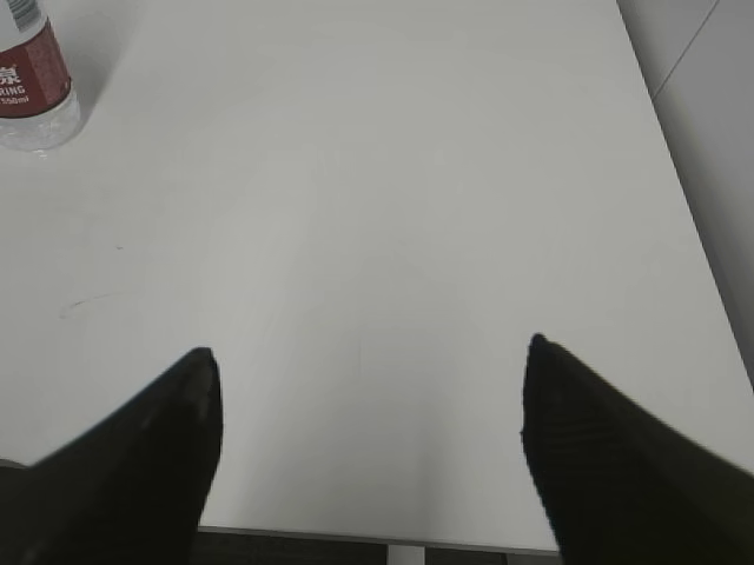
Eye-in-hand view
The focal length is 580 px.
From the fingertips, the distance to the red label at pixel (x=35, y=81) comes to 359 millimetres.
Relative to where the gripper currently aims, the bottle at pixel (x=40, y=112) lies 215 millimetres left and 4 millimetres up.
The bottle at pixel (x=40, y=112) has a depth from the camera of 386 millimetres.
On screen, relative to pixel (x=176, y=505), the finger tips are higher.
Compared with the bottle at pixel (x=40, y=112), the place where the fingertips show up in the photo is lower.
